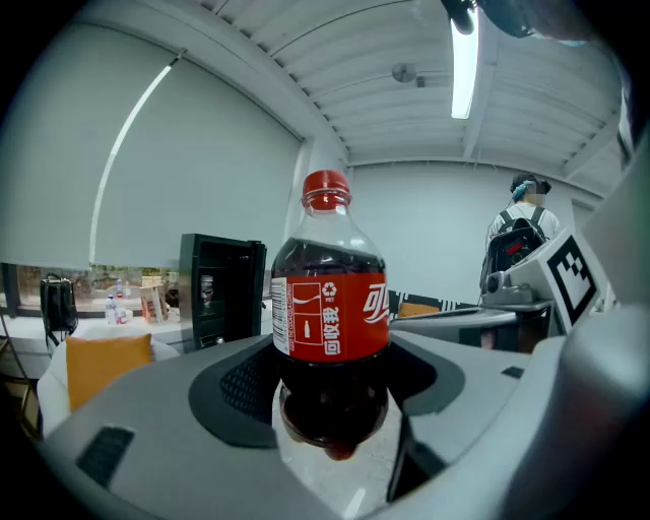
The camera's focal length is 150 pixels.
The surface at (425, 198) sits 202.8 cm from the camera.
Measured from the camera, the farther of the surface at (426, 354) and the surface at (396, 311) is the surface at (396, 311).
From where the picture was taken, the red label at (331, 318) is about 7.4 cm away.
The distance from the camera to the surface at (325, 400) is 7.1 cm.
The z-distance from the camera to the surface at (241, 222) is 135.4 cm.
